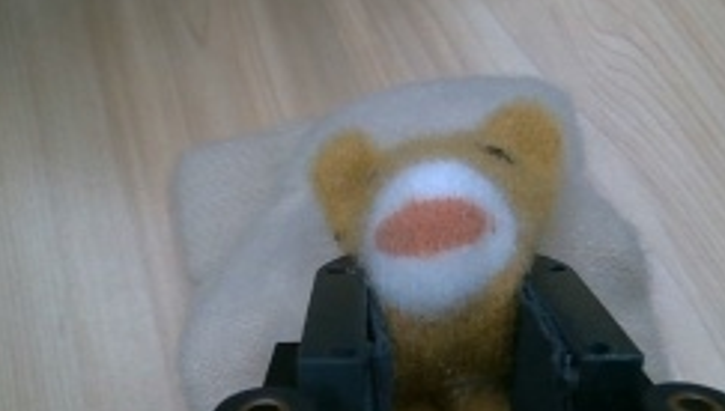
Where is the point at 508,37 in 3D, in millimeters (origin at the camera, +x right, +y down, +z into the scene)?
(58, -66, 260)

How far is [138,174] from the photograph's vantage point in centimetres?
23.9

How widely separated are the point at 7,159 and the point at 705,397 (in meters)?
0.246

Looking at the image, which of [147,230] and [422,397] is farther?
[147,230]

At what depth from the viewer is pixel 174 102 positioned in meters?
0.251

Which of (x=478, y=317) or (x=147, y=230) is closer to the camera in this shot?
(x=478, y=317)

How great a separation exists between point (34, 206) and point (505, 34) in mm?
188

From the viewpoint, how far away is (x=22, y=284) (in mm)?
222

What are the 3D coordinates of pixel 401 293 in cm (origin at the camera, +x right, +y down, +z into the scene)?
(0.5, 1.1, 8.1)

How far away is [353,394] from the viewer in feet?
0.227

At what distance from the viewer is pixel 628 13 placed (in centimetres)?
26.4

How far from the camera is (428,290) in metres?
0.079

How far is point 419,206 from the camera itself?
0.078 meters

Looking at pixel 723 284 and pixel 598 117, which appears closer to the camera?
pixel 723 284

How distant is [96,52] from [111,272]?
93 mm

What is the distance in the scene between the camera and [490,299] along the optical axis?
0.082 metres

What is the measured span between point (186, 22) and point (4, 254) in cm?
11.2

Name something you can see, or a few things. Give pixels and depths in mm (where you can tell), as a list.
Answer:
- cream knitted cloth (246, 221)
- small orange plush toy (440, 221): 78 mm
